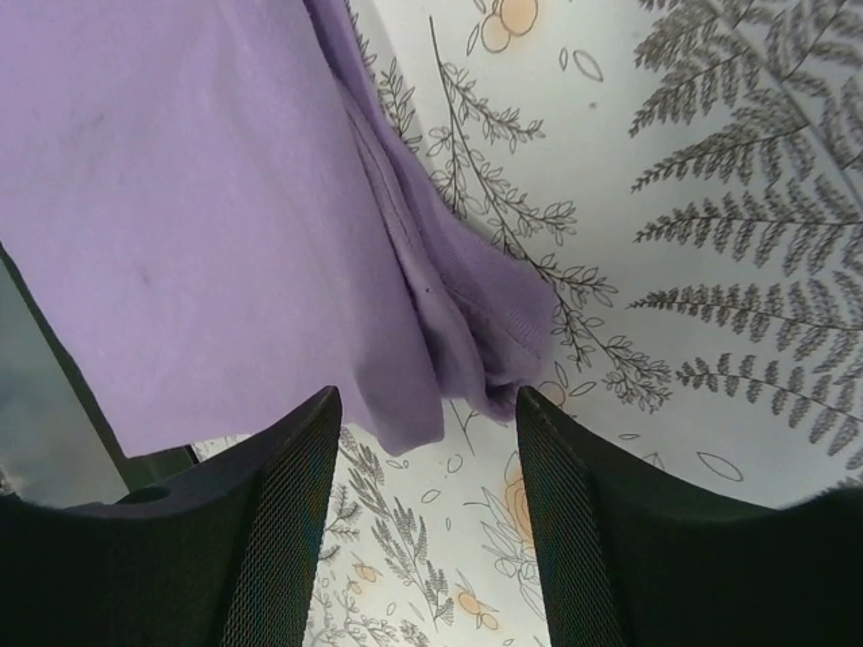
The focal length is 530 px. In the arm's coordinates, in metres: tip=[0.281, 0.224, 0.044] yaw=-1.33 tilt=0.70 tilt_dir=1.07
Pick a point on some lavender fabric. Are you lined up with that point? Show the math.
Lavender fabric: at (225, 235)
Going straight down, the gripper lands at: (462, 367)
Gap right in the image ≈ -0.091 m
Gap up in the image ≈ 0.033 m
Image right, in the arm's axes = (cos(yaw), sin(yaw)) = (cos(-1.33), sin(-1.33)) = (0.238, -0.971)
Image up, in the arm's axes = (-sin(yaw), cos(yaw)) = (0.971, 0.238)
Move = gap right × image right + gap up × image up = -0.091 × (0.238, -0.971) + 0.033 × (0.971, 0.238) = (0.010, 0.096) m
Target = tip + move = (0.281, 0.224) + (0.010, 0.096) = (0.291, 0.320) m
Distance to move = √(0.010² + 0.096²) = 0.097 m
Lined up (within 0.02 m)? 0.097 ≥ 0.02, so no
